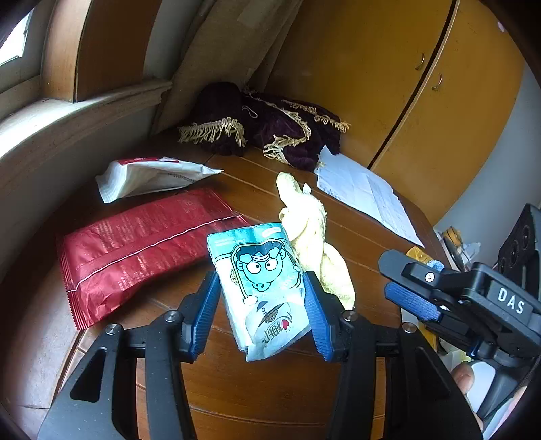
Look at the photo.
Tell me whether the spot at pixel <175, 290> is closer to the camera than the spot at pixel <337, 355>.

No.

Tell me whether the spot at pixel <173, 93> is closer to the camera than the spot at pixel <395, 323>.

No.

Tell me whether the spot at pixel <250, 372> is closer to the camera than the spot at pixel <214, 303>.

No.

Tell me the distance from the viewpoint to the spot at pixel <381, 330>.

0.07 m.

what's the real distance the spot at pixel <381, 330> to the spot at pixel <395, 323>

0.19 m.

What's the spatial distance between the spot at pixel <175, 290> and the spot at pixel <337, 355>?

0.12 m.

